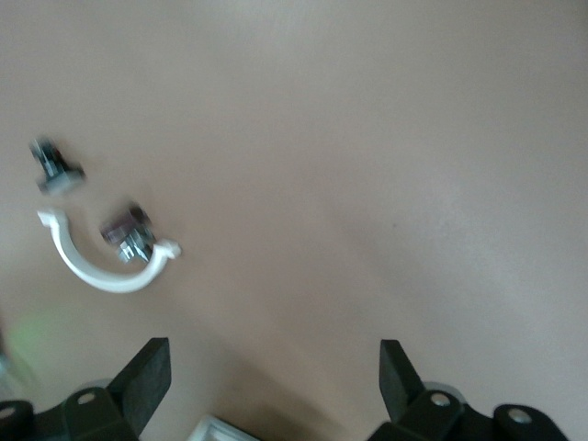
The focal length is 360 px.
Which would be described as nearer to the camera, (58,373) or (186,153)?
(186,153)

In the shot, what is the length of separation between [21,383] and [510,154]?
0.876m

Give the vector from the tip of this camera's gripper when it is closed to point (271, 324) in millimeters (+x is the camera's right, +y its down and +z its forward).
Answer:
(-29, 94, 389)

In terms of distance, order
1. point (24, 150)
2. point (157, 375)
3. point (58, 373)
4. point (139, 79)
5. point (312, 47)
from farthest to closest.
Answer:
point (58, 373) > point (24, 150) > point (139, 79) > point (312, 47) > point (157, 375)

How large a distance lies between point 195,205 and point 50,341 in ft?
1.234

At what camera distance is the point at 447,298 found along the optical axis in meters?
0.512

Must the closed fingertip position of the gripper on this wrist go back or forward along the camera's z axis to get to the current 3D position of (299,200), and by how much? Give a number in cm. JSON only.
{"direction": "forward", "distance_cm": 31.7}

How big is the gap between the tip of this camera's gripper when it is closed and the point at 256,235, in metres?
0.346

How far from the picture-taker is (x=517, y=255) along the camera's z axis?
480 mm

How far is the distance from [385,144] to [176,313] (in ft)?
1.320

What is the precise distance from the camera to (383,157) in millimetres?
452

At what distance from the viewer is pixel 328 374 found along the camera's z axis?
577 mm

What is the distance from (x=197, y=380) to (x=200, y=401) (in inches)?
1.86

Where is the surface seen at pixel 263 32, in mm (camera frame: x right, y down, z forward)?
(-39, -225, 415)

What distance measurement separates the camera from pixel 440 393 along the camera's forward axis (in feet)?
0.356

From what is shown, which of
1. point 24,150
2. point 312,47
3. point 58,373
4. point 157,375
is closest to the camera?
point 157,375

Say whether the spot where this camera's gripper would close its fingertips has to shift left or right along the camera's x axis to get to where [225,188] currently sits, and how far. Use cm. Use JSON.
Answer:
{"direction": "left", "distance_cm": 8.7}

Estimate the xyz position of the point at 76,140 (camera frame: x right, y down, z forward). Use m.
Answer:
(-0.299, -0.114, 0.479)

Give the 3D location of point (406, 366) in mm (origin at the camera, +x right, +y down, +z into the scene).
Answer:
(38, 50, 124)

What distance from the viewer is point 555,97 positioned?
41.1 cm

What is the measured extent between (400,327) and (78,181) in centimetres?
51.3

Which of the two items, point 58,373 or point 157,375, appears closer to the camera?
point 157,375

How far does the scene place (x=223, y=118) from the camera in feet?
1.484

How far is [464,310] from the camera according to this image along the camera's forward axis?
51.6 centimetres

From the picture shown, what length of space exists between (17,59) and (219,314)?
1.423ft

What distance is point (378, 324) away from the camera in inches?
21.15
